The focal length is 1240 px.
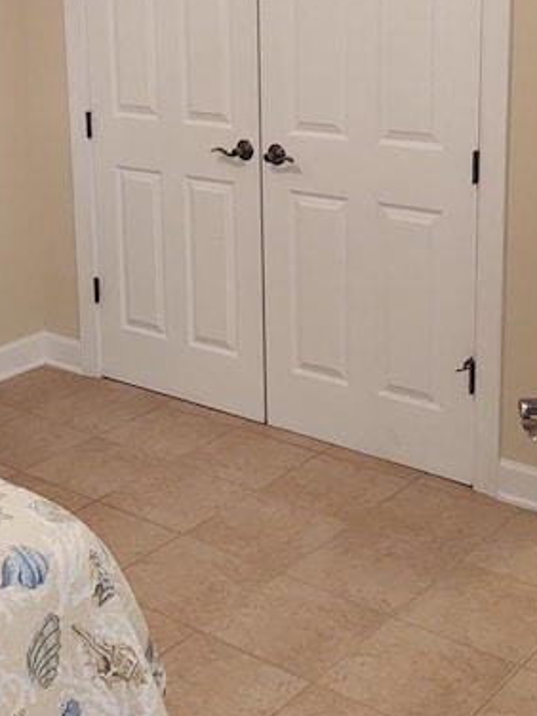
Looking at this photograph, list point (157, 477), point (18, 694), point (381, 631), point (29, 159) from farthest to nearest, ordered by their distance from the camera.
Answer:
point (29, 159) > point (157, 477) > point (381, 631) > point (18, 694)

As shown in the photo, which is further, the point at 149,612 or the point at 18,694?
the point at 149,612

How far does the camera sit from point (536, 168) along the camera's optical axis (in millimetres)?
3157

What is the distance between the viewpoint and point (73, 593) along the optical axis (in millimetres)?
1877

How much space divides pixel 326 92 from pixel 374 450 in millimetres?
1046

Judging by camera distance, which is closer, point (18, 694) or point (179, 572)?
point (18, 694)

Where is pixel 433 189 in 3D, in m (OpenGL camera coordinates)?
(0.44, 0.45, -3.34)

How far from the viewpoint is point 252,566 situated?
3.15 meters

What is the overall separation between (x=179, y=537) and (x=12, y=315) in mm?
1384

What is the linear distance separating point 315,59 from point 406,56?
292 mm

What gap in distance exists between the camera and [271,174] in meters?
3.66

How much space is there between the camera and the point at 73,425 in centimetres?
395

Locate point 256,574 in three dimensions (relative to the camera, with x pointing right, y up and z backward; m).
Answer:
(-0.03, -0.52, -3.12)

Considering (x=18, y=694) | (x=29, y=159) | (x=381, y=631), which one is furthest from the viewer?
(x=29, y=159)

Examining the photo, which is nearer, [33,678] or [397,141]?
[33,678]

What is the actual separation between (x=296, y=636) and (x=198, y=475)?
837mm

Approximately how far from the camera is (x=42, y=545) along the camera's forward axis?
1.87 metres

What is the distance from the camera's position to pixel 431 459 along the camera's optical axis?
3583mm

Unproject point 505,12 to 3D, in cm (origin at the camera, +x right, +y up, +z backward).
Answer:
(59, 86, -307)

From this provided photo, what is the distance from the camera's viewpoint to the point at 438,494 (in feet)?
11.5

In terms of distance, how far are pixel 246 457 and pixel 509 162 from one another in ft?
3.83

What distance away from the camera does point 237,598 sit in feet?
9.90

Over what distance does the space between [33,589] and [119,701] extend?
25cm
